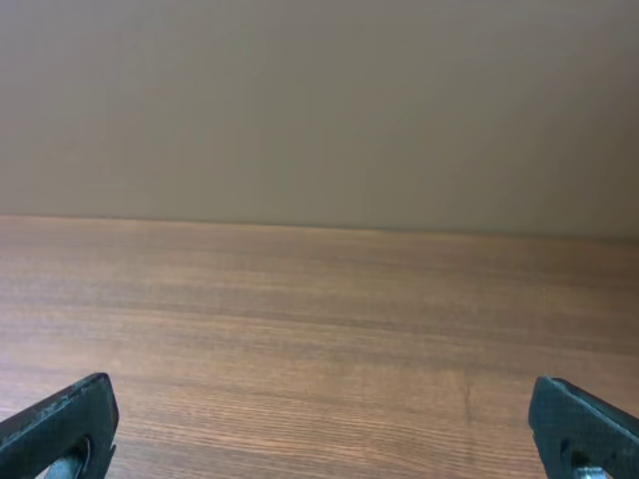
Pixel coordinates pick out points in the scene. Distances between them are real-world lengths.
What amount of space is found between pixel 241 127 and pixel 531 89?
14.71 inches

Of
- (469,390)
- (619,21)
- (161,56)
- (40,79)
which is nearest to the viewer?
(469,390)

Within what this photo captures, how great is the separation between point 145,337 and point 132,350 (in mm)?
19

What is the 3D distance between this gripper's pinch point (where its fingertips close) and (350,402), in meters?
0.262

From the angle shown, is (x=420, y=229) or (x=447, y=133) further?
(x=420, y=229)

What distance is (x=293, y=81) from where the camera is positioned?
55.3 cm

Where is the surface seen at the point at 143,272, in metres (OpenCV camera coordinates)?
(-0.215, 0.040, 0.534)

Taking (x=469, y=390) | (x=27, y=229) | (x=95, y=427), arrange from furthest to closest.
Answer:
(x=27, y=229), (x=469, y=390), (x=95, y=427)

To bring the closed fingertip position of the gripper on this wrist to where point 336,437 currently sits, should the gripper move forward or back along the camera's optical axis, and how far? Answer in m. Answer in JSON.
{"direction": "forward", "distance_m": 0.215}

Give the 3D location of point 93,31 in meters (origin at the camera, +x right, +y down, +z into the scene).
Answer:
(-0.290, -0.268, 0.560)

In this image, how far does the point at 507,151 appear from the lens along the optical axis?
555 mm

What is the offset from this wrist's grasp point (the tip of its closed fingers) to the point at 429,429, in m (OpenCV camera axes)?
(0.078, 0.105, 0.219)

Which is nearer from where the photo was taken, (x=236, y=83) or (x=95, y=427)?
(x=95, y=427)

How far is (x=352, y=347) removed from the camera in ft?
1.305

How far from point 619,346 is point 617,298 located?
0.090 meters

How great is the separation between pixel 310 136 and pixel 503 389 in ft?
1.273

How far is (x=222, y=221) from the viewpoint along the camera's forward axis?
2.180ft

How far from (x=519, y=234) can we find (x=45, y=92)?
0.697 m

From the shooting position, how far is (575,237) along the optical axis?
59.4cm

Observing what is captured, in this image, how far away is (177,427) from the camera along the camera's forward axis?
32.0cm

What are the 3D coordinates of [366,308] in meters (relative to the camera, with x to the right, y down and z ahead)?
(0.050, 0.072, 0.455)

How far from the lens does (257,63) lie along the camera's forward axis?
54.9 cm

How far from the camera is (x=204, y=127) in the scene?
1.965ft

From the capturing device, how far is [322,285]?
1.626 feet

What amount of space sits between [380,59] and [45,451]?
1.752 ft

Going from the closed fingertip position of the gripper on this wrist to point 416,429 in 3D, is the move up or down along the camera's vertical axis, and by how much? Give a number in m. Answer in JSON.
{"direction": "down", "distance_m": 0.105}

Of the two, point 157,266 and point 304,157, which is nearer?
point 157,266
